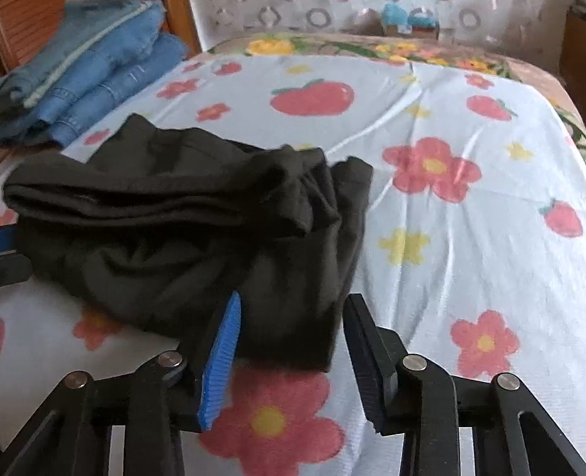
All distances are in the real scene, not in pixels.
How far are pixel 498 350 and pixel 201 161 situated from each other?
0.672ft

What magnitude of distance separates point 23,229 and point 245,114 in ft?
0.68

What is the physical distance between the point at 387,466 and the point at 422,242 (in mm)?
111

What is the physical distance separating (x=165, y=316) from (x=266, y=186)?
0.07 meters

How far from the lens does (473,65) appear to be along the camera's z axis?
0.92 m

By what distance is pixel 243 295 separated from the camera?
0.13 metres

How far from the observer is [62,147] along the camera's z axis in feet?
0.94

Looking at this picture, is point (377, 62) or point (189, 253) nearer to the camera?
point (189, 253)

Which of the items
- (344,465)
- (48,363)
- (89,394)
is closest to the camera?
(89,394)

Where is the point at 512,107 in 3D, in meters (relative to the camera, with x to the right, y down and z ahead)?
(0.213, -0.122, 0.241)

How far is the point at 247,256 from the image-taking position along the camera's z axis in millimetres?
140

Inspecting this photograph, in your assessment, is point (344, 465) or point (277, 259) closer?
point (344, 465)

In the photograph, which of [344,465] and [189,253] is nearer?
[344,465]

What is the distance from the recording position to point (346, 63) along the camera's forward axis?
1.076 feet

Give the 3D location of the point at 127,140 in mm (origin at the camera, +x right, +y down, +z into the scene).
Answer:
(-137, -79, 233)

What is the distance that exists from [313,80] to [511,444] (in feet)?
1.09

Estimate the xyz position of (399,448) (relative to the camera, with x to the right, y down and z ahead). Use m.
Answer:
(0.040, 0.081, 0.100)

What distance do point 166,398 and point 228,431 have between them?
6.2 centimetres

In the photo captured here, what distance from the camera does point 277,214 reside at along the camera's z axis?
0.417 feet

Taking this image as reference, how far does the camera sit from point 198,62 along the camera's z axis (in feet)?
1.32

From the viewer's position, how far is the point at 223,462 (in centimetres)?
10.3

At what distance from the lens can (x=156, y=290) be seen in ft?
0.47

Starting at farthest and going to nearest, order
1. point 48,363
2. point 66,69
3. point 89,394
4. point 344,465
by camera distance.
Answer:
point 66,69
point 48,363
point 344,465
point 89,394
